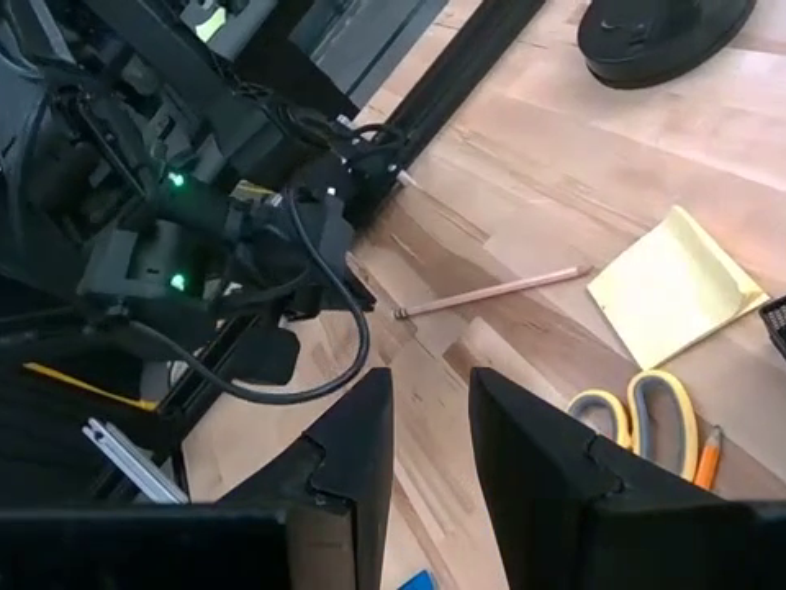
Please estimate how far the scissors @ (652, 382) lies ahead of the gripper tips along its pointing axis.
roughly 170 millimeters
Please estimate how far the orange pencil @ (711, 451) lies ahead of the gripper tips along its pointing axis.
roughly 129 millimeters
Which side of the fingers is the orange pencil @ (711, 451) on, and how far over?
154 millimeters to the right
